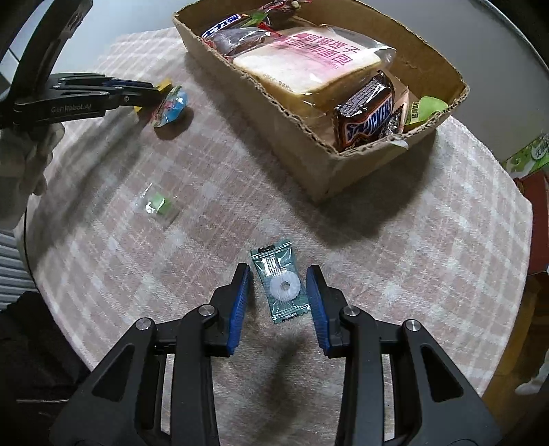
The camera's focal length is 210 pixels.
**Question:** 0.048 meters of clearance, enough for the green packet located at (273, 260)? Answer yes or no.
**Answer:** yes

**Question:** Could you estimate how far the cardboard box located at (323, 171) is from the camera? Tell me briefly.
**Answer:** About 0.088 meters.

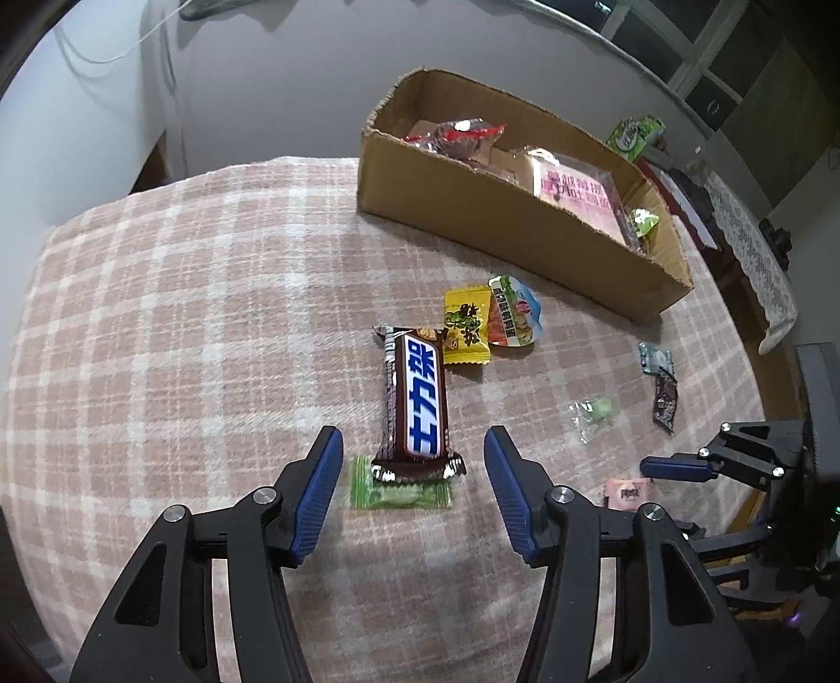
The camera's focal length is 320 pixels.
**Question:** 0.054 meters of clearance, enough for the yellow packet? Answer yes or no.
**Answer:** yes

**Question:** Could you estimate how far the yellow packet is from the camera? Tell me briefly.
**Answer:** About 0.176 meters.

